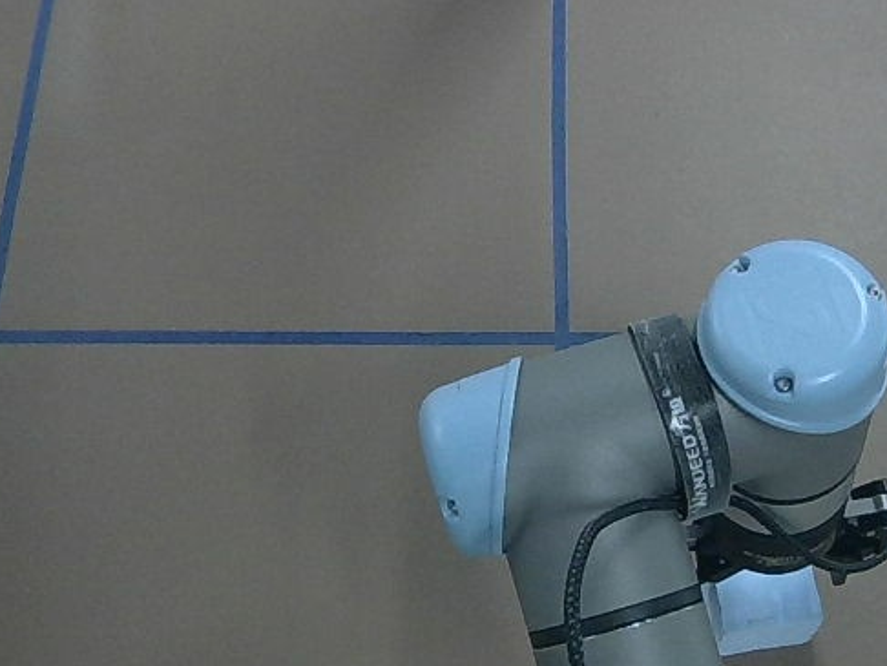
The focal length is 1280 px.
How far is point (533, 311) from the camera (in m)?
0.91
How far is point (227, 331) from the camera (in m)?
0.90
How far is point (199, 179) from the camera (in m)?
0.94
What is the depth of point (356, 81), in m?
0.98
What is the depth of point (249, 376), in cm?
88.6
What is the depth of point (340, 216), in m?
0.94
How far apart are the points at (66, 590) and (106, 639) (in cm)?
4.4
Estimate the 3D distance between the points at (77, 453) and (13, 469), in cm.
4.3
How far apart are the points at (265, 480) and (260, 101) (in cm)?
31.2
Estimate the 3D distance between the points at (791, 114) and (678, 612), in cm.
58.1
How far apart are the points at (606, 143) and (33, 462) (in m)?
0.47
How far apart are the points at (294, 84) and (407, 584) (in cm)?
41.3
